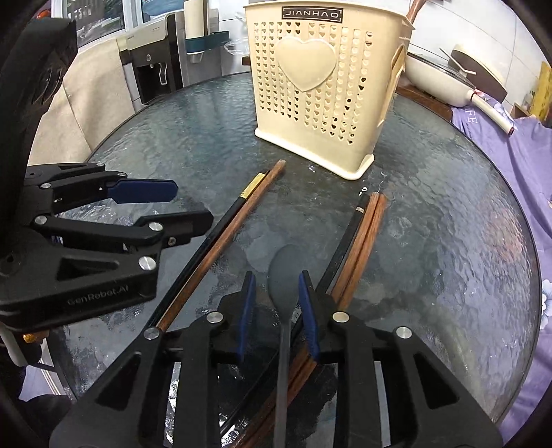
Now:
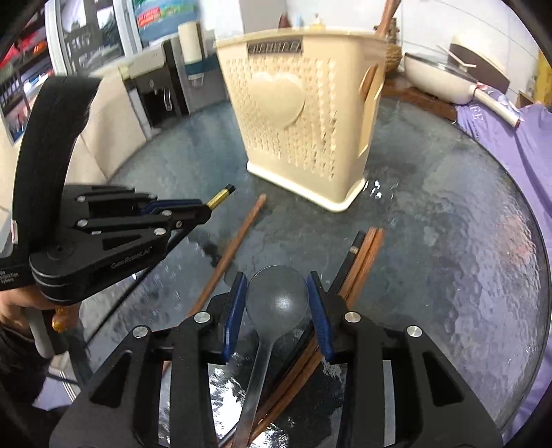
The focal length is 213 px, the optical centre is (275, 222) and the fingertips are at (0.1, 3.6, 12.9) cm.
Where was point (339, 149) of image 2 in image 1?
[362, 116]
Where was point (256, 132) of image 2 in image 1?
[272, 97]
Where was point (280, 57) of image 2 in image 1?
[316, 23]
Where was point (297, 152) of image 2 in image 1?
[316, 117]
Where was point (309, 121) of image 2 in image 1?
[336, 86]
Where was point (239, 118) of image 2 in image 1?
[255, 81]
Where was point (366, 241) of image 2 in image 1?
[371, 203]
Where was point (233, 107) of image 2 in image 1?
[252, 71]
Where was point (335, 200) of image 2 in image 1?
[349, 168]
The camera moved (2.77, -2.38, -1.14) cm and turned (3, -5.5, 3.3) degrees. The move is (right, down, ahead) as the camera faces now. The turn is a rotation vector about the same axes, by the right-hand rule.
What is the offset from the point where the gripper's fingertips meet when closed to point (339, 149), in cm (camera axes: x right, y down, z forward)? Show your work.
In image 1: (362, 116)
Lens distortion: too large to triangulate
Depth ≈ 14.6 cm
Right of the camera ≈ 4.7 cm
Down from the camera ≈ -5.4 cm
Offset = (right, down, depth) - fingertips = (4.7, -5.4, 14.6) - (0.1, 3.6, 12.9) = (4.6, -9.0, 1.7) cm
Is that point where the fingertips would close? no
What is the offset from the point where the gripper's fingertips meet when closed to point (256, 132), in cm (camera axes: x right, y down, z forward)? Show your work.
In image 1: (272, 97)
Lens distortion: significant, but it mostly cancels in the depth
Without the rotation = (272, 97) rotated by (-3, 5.5, -3.3) degrees = (286, 111)
Disparity in x = 286 - 256 = 30 px
Pixels from centre = 286 - 275 = 11 px
Depth = (focal length · move right - pixels from centre · move ahead) / disparity = (213 · 2.77 - 11 · (-1.14)) / 30 = (590.01 - (-12.54)) / 30 = 602.55 / 30 = 20.1 cm
Right of the camera ≈ -1.9 cm
Down from the camera ≈ -9.0 cm
Offset = (right, down, depth) - fingertips = (-1.9, -9.0, 20.1) - (0.1, 3.6, 12.9) = (-2.0, -12.6, 7.2) cm
Is that point where the fingertips would close? no
